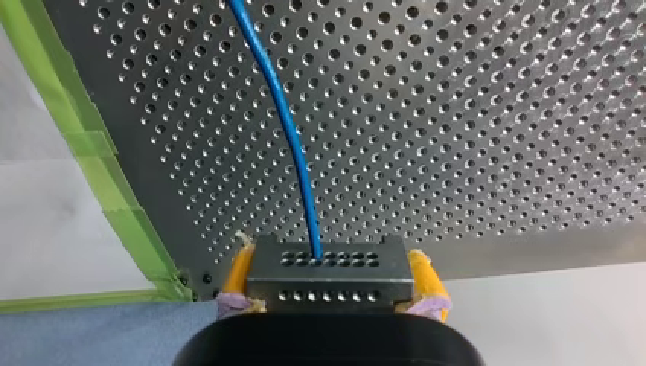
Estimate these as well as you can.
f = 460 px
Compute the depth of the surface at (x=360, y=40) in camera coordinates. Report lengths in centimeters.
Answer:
Around 34.1cm.
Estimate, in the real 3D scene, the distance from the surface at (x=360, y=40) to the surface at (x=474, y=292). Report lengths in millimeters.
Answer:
Around 360mm.
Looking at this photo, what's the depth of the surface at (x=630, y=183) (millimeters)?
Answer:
Around 415mm.
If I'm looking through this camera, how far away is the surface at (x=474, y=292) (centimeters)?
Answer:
Around 56.5cm.
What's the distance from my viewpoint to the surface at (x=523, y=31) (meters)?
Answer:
Around 0.332m.
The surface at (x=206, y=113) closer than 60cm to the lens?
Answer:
Yes.
